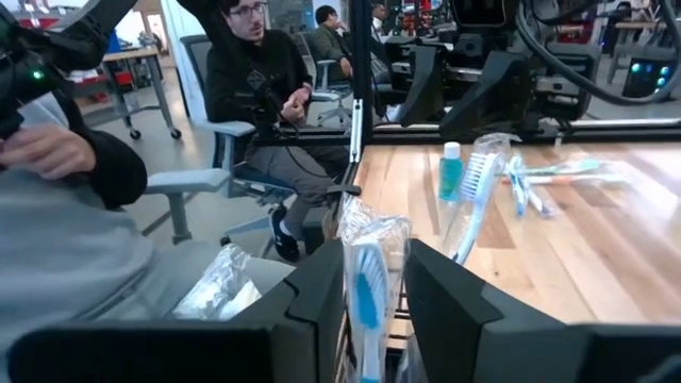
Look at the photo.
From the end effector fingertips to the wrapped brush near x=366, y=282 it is 1 centimetre.
